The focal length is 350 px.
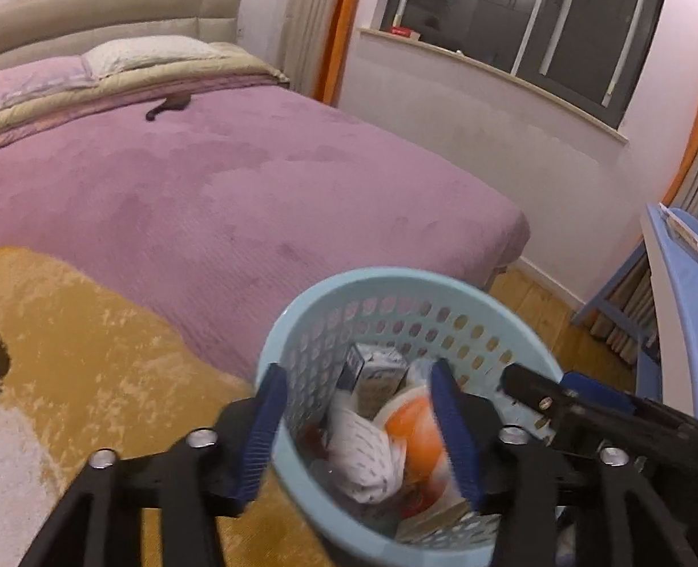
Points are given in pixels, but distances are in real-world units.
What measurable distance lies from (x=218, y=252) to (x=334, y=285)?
0.338 meters

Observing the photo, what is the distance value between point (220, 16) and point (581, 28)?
79.96 inches

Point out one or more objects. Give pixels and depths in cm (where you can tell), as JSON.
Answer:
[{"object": "bed", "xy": [224, 179], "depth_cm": 73.7}, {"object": "rug", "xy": [92, 361], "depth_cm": 16.2}, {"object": "window", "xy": [532, 2]}, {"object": "desk", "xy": [663, 270]}]

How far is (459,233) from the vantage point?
2.582 feet

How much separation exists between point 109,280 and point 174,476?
0.512 m

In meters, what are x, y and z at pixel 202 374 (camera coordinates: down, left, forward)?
(0.054, 0.086, 0.190)

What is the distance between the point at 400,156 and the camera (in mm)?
1087

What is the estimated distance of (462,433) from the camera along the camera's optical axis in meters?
0.084

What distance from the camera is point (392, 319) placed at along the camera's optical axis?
0.352 m

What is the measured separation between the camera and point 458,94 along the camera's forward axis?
1607 mm

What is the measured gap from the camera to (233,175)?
2.485 feet

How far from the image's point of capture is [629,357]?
1355mm

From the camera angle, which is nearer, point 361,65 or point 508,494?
point 508,494

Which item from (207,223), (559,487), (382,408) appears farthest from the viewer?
(207,223)

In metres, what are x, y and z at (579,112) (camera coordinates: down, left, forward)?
(-0.798, -1.061, 1.232)

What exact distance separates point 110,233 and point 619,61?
2.017m

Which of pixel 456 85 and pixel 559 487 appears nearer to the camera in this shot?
pixel 559 487

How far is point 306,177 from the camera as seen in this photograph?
32.09 inches
